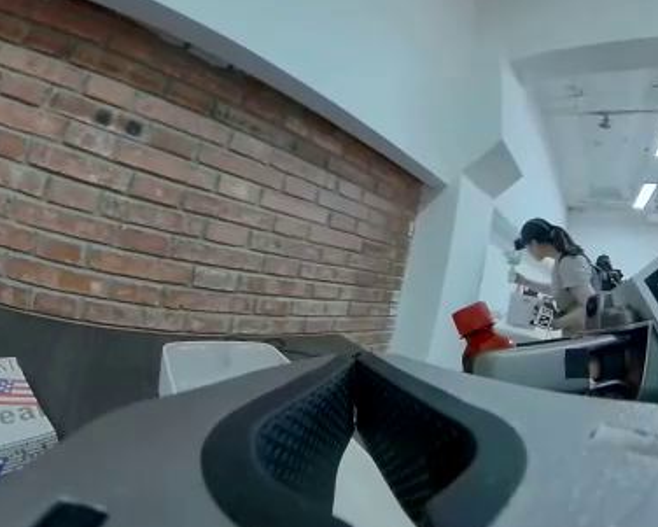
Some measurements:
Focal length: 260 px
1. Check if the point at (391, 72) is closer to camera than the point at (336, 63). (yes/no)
No
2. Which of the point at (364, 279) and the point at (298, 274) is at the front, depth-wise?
The point at (298, 274)
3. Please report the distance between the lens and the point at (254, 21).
17.6 in
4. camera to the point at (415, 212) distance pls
45.1 in
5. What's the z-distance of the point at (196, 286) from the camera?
25.6 in
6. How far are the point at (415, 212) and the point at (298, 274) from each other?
25.2 in
